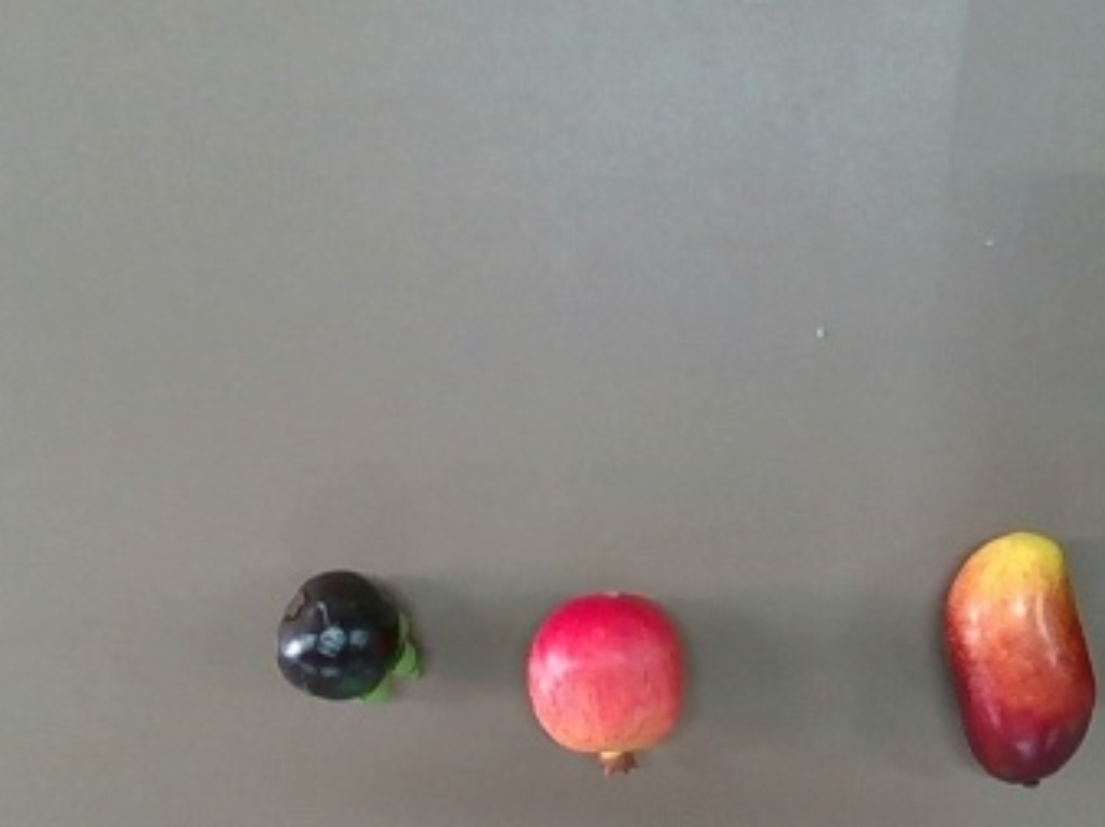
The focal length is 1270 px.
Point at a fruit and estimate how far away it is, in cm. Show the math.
Location: (1015, 635)
Endpoints: (991, 544), (1047, 776)
Span in the image = √((1047 − 991)² + (776 − 544)²) = 239 px
True span ≈ 11.2 cm
Depth = focal length × true span ÷ span in the image = 1270 × 11.2 ÷ 239 = 59.5 cm
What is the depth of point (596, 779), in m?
0.660
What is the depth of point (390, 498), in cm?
63.5
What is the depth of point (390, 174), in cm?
60.2
